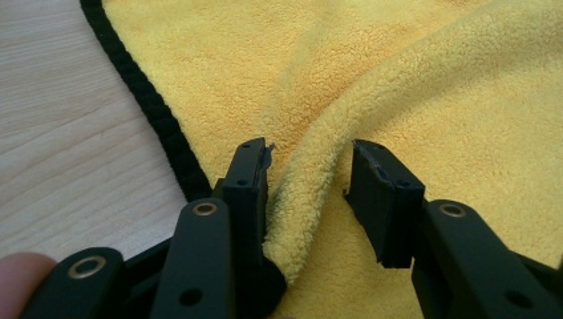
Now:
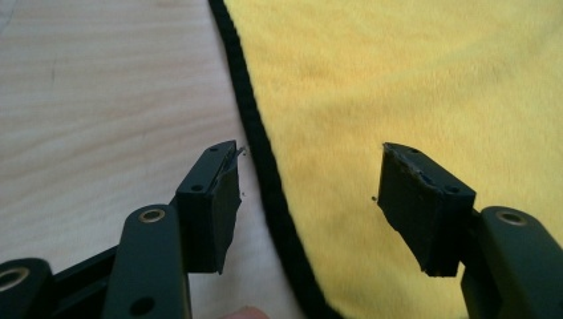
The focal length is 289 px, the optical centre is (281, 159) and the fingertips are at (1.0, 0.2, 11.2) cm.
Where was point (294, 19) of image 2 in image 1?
out of view
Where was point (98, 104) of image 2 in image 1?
[50, 108]
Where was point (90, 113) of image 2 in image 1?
[43, 119]
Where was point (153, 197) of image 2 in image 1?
[119, 199]
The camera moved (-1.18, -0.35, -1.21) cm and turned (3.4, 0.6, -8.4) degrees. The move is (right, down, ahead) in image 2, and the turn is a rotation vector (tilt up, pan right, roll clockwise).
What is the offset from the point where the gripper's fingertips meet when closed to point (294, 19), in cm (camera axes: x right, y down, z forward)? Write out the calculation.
Same point in image 1: out of view, so can't triangulate
Depth by eye ≈ 19.8 cm
Right of the camera = (x − centre x) × depth ÷ focal length = (294 − 281) × 19.8 ÷ 289 = 0.9 cm
Down from the camera = (y − centre y) × depth ÷ focal length = (19 − 159) × 19.8 ÷ 289 = -9.6 cm
From the fingertips = (right, down, depth) − fingertips = (0.9, -9.6, 19.8) − (1.0, 0.2, 11.2) = (-0.1, -9.8, 8.6) cm
Between the fingers? no
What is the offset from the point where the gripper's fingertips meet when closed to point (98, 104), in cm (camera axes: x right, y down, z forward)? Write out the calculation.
Same point in image 1: (50, 108)
Lens distortion: small
Corrected for the turn = (50, 108) rotated by (-3.4, -0.6, 8.4) degrees = (57, 92)
Parallax in x = 57 − 98 = -41 px
Pixels from centre = 57 − 281 = -224 px
Depth = (focal length × move right − pixels from centre × move ahead) ÷ parallax = (289 × (-1.18) − (-224) × (-1.21)) ÷ (-41) = (-341.02 − 271.04) ÷ (-41) = -612.06 ÷ (-41) = 14.9 cm
Right of the camera = (x − centre x) × depth ÷ focal length = (98 − 281) × 14.9 ÷ 289 = -9.4 cm
Down from the camera = (y − centre y) × depth ÷ focal length = (104 − 159) × 14.9 ÷ 289 = -2.8 cm
From the fingertips = (right, down, depth) − fingertips = (-9.4, -2.8, 14.9) − (1.0, 0.2, 11.2) = (-10.4, -3.0, 3.7) cm
Between the fingers? no
